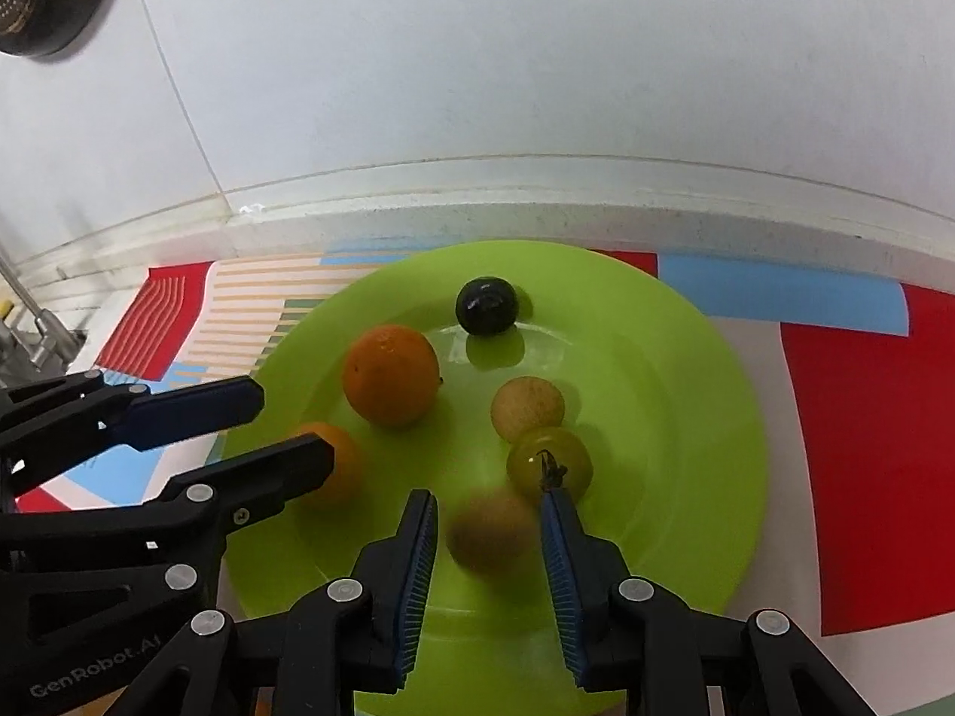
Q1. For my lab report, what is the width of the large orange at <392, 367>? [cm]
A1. 3.9 cm

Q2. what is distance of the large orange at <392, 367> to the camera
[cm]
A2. 17.2 cm

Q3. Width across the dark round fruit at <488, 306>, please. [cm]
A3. 2.7 cm

